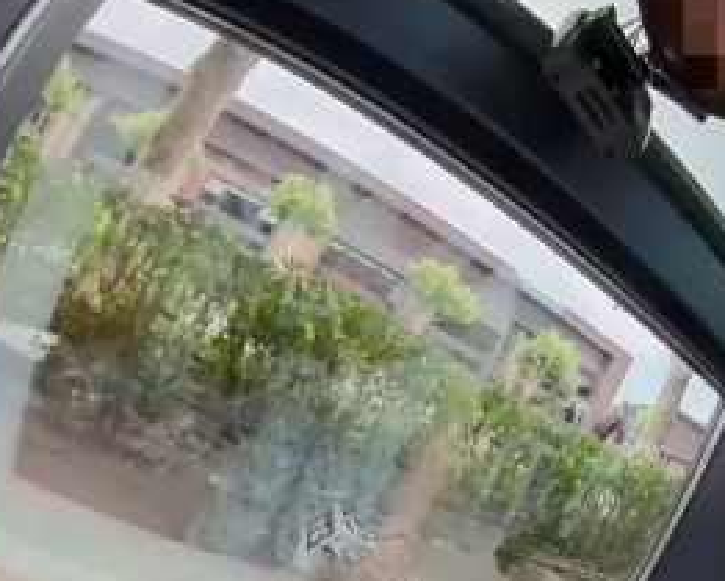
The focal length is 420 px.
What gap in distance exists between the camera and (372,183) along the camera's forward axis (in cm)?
38.1

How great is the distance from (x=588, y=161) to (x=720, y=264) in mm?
182

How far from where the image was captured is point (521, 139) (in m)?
0.29

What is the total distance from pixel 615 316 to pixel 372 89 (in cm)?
32.6

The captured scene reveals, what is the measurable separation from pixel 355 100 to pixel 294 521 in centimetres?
37.9

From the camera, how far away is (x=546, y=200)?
334 millimetres

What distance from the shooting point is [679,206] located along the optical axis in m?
0.31

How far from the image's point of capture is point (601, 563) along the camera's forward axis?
40.2 centimetres

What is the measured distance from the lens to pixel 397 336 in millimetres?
387

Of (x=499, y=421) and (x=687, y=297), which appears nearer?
(x=687, y=297)

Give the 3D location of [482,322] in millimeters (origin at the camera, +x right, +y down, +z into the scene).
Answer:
(113, 28, 392)

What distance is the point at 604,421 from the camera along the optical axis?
1.319 feet

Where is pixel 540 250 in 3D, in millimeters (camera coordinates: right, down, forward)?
(169, -46, 392)

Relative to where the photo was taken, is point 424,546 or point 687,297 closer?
point 687,297

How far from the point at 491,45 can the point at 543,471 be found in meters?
0.41

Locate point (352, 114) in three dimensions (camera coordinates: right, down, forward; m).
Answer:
(-0.012, -0.149, 0.372)

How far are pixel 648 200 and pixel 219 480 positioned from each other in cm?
45.9

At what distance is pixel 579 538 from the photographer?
0.40 meters

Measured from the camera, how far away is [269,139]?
1.225 ft

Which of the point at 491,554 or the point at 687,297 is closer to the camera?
the point at 687,297

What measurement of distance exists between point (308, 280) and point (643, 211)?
290 mm
